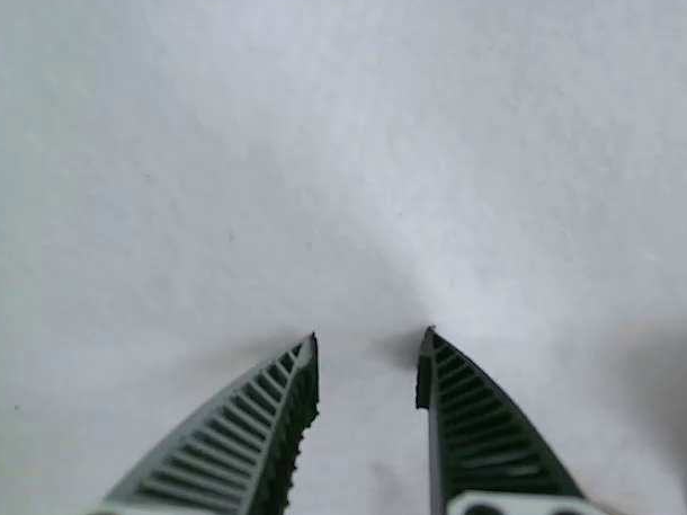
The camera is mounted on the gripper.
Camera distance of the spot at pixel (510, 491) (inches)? The camera is separated from the spot at pixel (510, 491) by 2.8 inches.
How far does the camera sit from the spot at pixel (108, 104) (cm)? Relative to the camera, the spot at pixel (108, 104) sits at a depth of 11.9 centimeters.
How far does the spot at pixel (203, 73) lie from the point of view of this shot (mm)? Seen from the camera, the spot at pixel (203, 73) lies at a depth of 117 millimeters.
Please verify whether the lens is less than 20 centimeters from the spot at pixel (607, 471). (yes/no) yes
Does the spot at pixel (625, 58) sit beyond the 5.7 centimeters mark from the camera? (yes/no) yes
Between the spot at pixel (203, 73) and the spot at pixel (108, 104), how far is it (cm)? The estimated distance from the spot at pixel (203, 73) to the spot at pixel (108, 104) is 2.3 centimeters.
